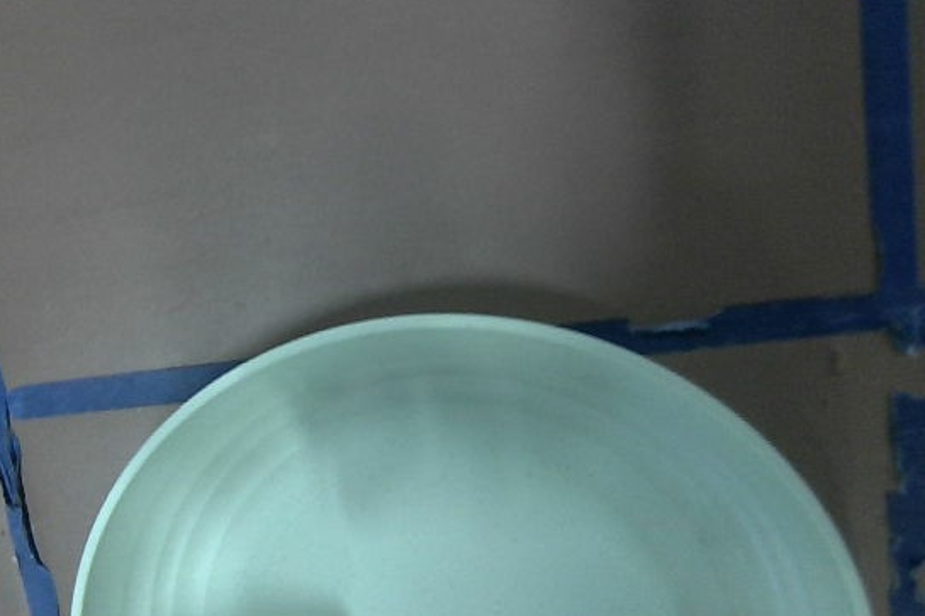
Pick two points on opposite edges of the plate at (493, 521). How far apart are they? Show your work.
Physical span ≈ 17.8 cm
Edges: (85, 551), (846, 551)
Span in pixels = 846 − 85 = 761 px
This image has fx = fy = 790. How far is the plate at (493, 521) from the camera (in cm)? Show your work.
Depth = focal length × physical span ÷ span in pixels = 790 × 17.8 ÷ 761 = 18.5 cm
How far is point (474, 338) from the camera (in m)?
0.174
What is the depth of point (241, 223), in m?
0.201
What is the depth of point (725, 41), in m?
0.176
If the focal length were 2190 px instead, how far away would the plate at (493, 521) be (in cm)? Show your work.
Depth = focal length × physical span ÷ span in pixels = 2190 × 17.8 ÷ 761 = 51.2 cm
